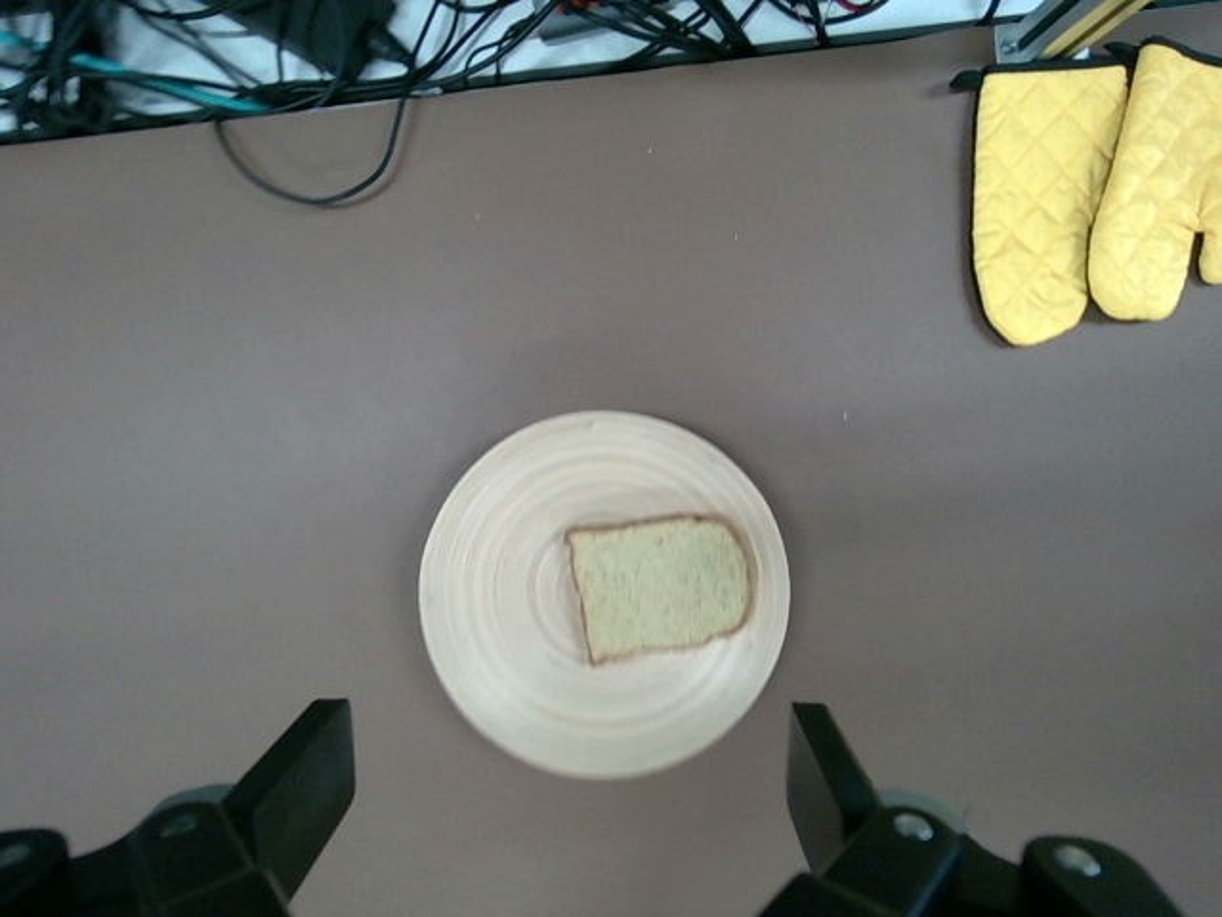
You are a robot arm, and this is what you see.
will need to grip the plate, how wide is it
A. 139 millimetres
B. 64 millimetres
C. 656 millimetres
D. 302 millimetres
D
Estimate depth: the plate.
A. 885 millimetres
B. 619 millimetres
B
